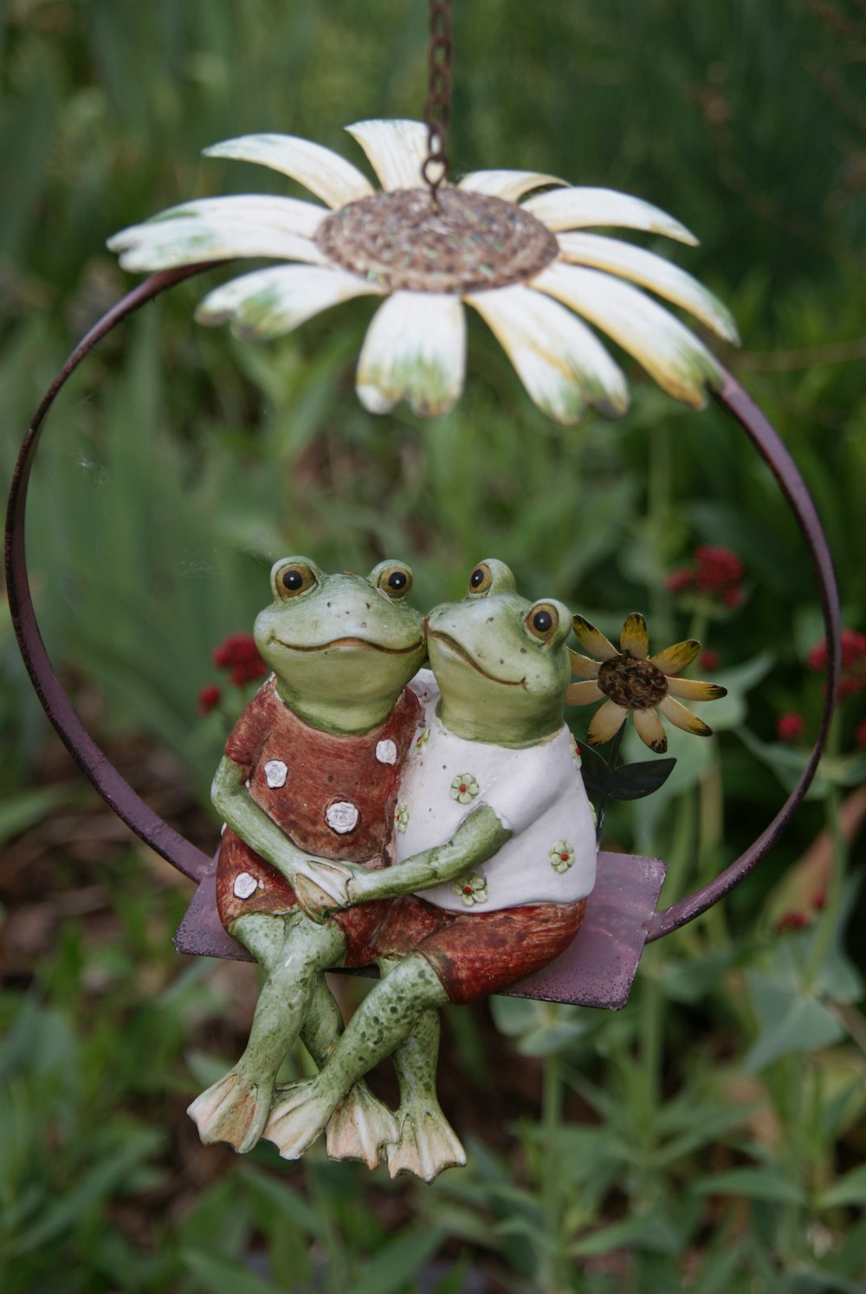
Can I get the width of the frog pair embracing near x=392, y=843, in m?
0.095m
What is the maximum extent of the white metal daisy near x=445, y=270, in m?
0.144m
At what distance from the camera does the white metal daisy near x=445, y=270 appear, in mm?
490mm
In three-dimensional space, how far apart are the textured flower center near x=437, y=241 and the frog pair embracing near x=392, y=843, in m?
0.154m
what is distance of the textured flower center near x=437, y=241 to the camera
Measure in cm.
49.7cm
